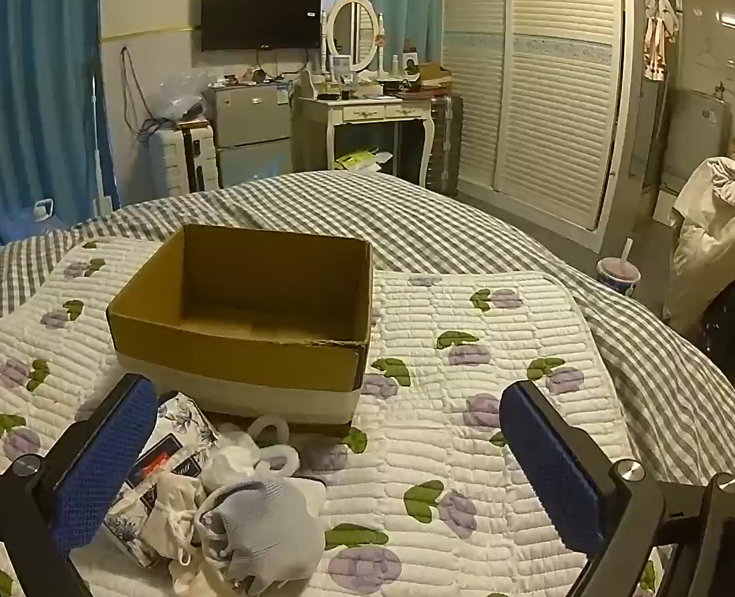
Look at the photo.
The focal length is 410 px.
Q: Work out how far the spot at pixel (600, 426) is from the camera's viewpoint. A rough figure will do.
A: 14 inches.
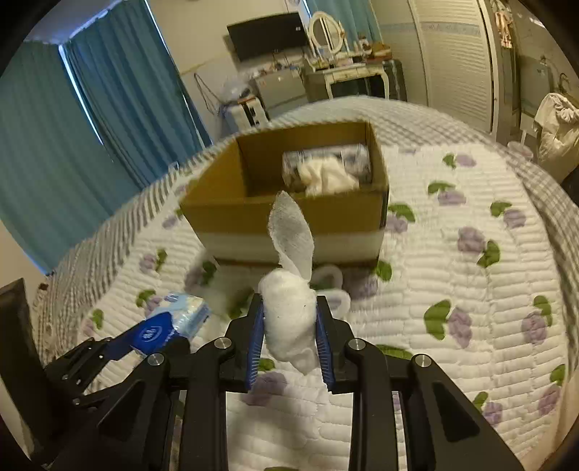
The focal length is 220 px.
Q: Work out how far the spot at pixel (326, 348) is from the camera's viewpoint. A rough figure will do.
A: 3 inches.
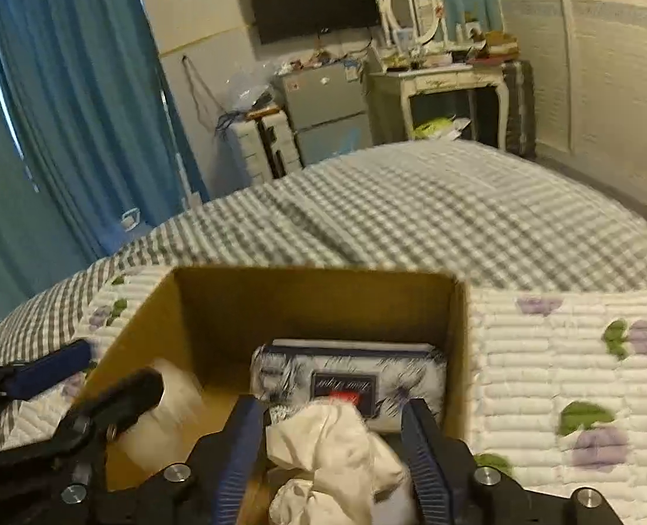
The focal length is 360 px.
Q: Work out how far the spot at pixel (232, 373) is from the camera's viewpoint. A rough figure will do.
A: 12 inches.
